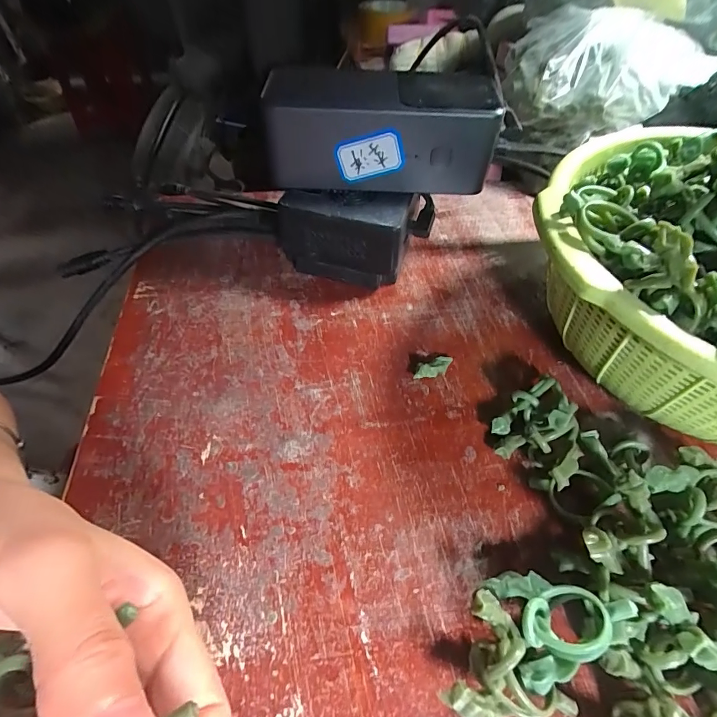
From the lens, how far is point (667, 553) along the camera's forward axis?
167 mm

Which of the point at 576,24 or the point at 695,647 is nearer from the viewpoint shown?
the point at 695,647

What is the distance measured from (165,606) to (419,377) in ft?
0.492

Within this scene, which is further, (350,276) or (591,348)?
(350,276)

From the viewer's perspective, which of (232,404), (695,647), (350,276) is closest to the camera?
(695,647)

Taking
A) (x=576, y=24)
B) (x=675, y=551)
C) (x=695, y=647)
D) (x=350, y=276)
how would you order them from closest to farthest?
(x=695, y=647) → (x=675, y=551) → (x=350, y=276) → (x=576, y=24)

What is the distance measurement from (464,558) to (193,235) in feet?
0.885

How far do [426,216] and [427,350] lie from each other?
103 mm

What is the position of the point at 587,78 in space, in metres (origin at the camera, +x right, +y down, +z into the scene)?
(0.165, -0.201, 0.292)

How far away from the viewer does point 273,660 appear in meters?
0.150

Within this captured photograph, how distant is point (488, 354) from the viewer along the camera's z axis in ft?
0.788

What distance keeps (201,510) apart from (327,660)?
0.080 m

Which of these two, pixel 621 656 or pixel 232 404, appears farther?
pixel 232 404

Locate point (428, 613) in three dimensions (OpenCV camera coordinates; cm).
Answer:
(2.8, 10.1, 16.0)

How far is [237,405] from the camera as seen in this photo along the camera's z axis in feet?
0.705

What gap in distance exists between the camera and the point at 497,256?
292mm

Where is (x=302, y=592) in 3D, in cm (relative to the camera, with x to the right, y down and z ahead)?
(-2.2, 9.5, 16.4)

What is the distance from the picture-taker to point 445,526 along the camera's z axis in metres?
0.181

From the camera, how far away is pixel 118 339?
24.0 cm

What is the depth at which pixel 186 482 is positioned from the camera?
0.190 metres

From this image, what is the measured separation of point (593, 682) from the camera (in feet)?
0.486

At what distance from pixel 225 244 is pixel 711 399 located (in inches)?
11.27

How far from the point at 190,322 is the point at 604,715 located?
26.3cm
